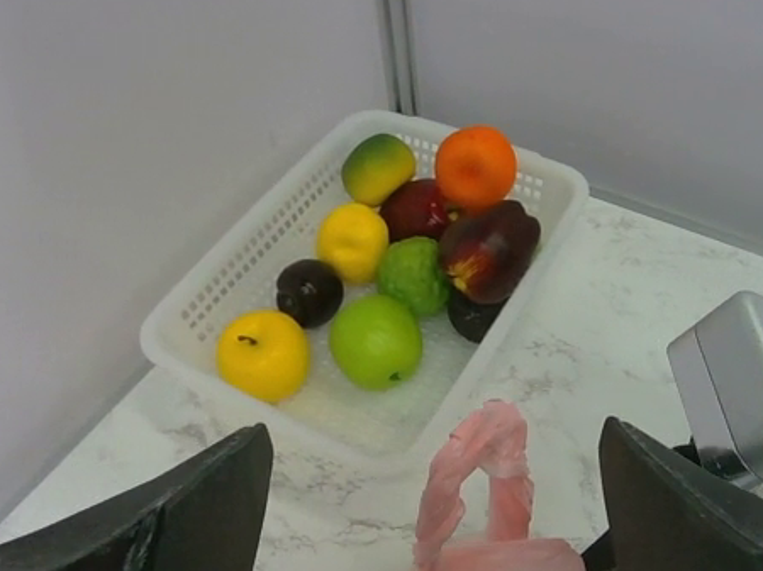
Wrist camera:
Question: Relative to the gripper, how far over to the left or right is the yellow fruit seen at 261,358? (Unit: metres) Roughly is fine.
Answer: 0.14 metres to the left

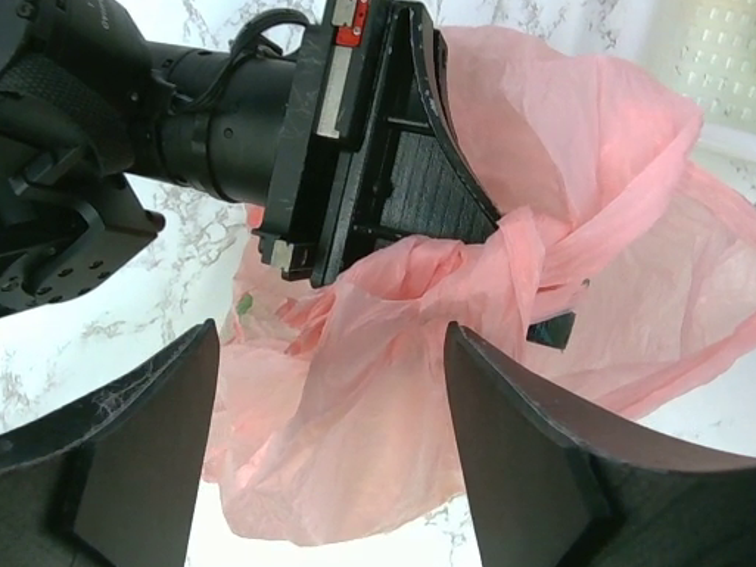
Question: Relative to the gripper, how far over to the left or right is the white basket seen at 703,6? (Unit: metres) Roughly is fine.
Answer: 0.26 metres to the right

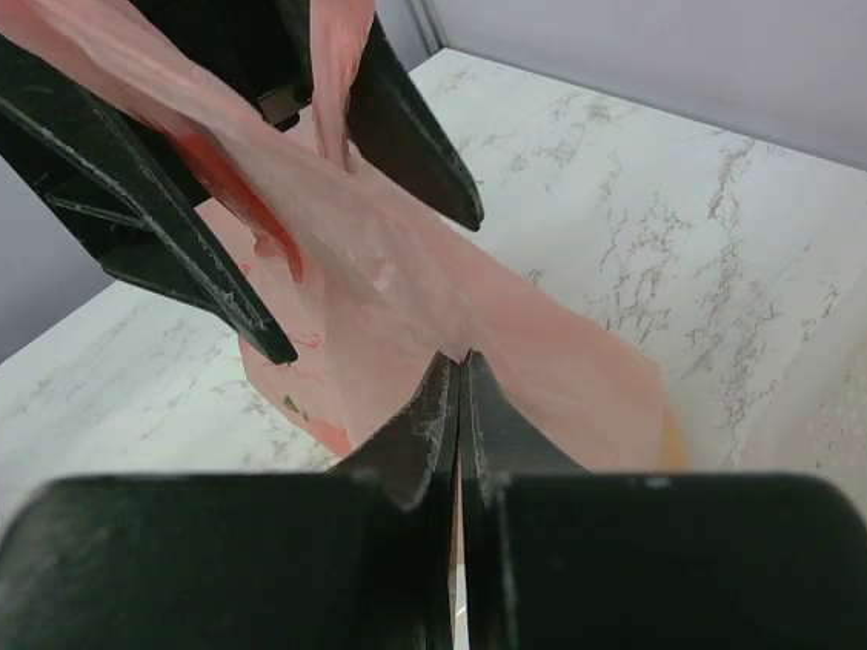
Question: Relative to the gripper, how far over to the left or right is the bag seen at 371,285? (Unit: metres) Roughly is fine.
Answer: 0.02 metres to the left

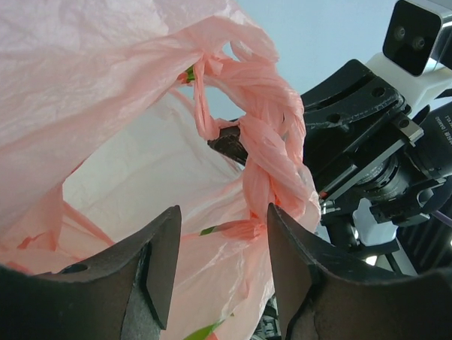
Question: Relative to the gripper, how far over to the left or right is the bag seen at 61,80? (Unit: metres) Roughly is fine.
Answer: 0.06 metres to the left

